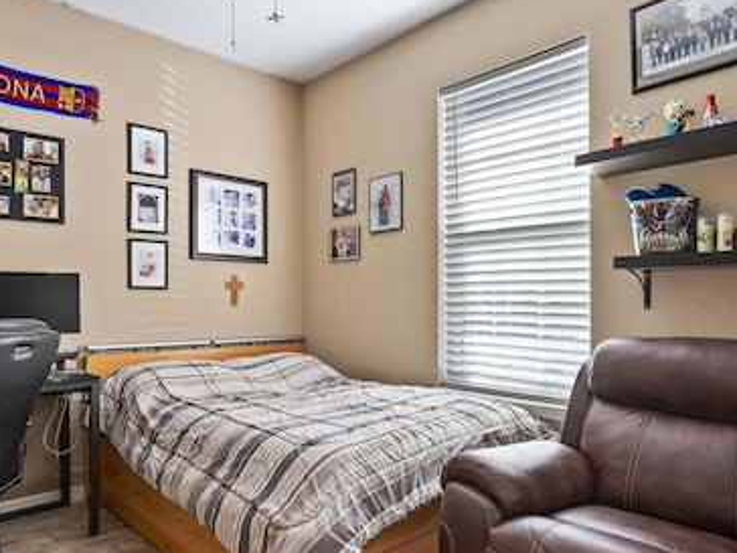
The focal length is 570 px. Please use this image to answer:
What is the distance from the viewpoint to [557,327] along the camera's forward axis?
9.60 feet

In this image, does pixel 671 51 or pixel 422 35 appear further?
pixel 422 35

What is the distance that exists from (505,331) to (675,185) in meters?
1.10

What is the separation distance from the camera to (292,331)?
446 cm

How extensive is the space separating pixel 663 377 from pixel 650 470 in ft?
1.09

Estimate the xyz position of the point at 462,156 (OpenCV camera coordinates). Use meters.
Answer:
(0.56, -0.71, 3.43)

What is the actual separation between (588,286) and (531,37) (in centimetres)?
137

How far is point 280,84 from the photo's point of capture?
446 cm

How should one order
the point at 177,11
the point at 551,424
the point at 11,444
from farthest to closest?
the point at 177,11, the point at 551,424, the point at 11,444

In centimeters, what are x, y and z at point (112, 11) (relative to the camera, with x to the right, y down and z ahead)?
(-155, -160, 341)

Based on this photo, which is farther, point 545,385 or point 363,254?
point 363,254

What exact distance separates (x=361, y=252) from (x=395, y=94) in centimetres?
109

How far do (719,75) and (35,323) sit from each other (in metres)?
2.94

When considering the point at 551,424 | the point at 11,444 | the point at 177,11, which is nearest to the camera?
the point at 11,444

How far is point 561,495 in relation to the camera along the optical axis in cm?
189

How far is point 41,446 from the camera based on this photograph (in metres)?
3.19

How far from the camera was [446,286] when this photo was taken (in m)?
3.48

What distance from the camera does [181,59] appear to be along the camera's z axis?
3.85 meters

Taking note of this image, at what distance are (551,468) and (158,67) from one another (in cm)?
339

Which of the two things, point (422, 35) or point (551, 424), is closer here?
point (551, 424)

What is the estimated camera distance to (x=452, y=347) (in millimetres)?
3435

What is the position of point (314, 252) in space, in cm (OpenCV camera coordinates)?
(-43, -19, 442)

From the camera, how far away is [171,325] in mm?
3724
